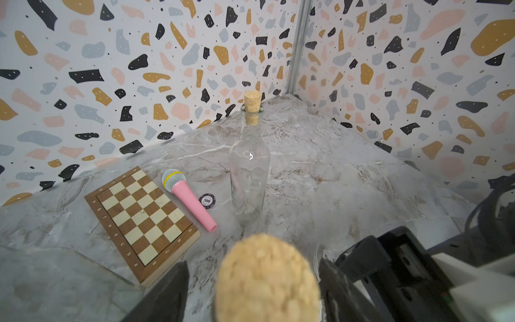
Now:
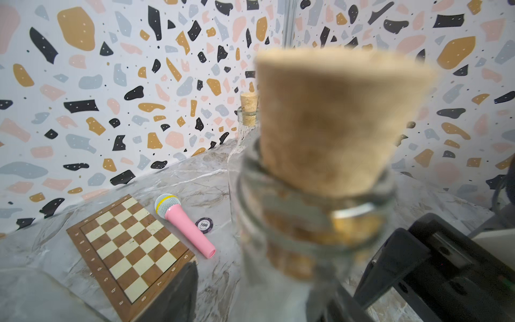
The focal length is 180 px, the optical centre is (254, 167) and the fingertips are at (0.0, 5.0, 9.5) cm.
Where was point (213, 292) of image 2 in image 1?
[213, 261]
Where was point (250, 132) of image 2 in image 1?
[252, 130]
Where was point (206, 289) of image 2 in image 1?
[207, 258]
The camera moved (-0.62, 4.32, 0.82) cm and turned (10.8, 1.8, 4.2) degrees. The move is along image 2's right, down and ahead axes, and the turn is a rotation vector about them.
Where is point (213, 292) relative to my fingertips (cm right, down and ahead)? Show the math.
In image 1: (213, 261)
Lens distortion: small
With the camera's turn undone = (213, 261) rotated by (-10.8, -1.8, -4.2) degrees = (210, 314)
Parallax in y = 314 - 292 = 22 px
Pixels from centre = 314 - 167 = 147 px
Depth = (focal length × move down - pixels from centre × move ahead) / parallax = (180 × 4.32 - 147 × 0.82) / 22 = (777.6 - 120.54) / 22 = 657.06 / 22 = 29.9 cm
Right of the camera ≈ -6.7 cm
Down from the camera ≈ 19.4 cm
From the fingertips = (right, down, depth) - fingertips = (-6.7, 19.4, 29.9) - (0.0, 5.0, 9.5) = (-6.7, 14.4, 20.4) cm
Between the fingers? no
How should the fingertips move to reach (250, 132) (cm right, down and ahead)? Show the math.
In image 1: (252, 130)
Lens distortion: small
With the camera's turn undone = (252, 130) rotated by (-10.8, -1.8, -4.2) degrees = (245, 165)
Parallax in y = 165 - 132 = 33 px
Pixels from centre = 165 - 167 = -2 px
Depth = (focal length × move down - pixels from centre × move ahead) / parallax = (180 × 4.32 - (-2) × 0.82) / 33 = (777.6 - (-1.64)) / 33 = 779.24 / 33 = 23.6 cm
Right of the camera ≈ -0.5 cm
Down from the camera ≈ -4.3 cm
From the fingertips = (right, down, depth) - fingertips = (-0.5, -4.3, 23.6) - (0.0, 5.0, 9.5) = (-0.5, -9.3, 14.1) cm
Between the fingers? no
